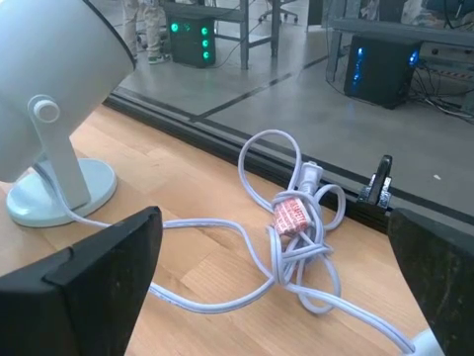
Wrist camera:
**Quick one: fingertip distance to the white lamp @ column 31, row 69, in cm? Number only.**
23.4

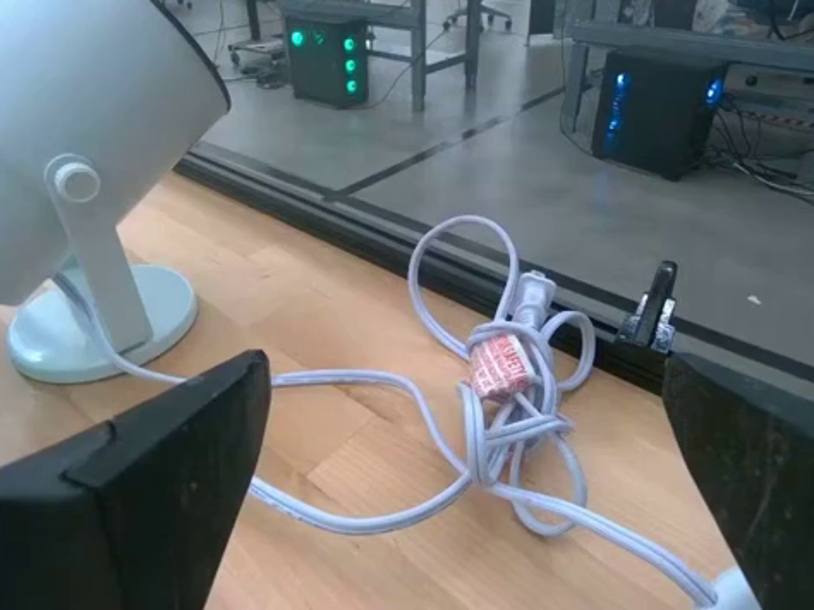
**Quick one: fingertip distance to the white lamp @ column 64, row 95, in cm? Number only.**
23.4

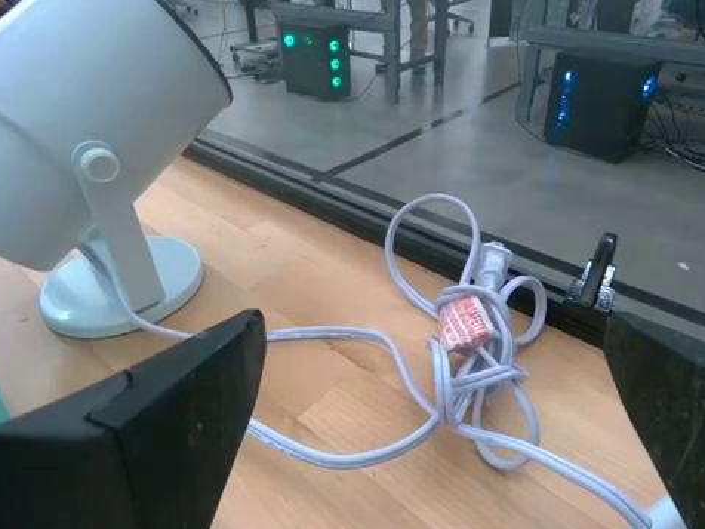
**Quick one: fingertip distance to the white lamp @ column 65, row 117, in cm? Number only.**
23.2

